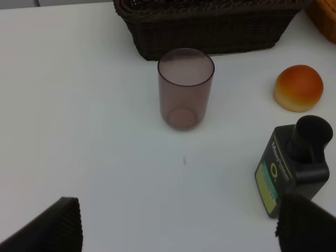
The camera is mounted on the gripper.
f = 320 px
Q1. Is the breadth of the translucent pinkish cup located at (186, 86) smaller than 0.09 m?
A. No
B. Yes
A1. B

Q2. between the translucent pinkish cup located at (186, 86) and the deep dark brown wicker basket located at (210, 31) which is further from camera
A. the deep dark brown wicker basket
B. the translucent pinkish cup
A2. A

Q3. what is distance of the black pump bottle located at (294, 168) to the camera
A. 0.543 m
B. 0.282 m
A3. B

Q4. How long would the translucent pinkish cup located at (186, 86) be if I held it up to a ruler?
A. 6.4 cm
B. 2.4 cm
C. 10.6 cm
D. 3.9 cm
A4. C

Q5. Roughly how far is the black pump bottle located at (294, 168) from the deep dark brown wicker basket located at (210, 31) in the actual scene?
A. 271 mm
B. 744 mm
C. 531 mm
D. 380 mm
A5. A

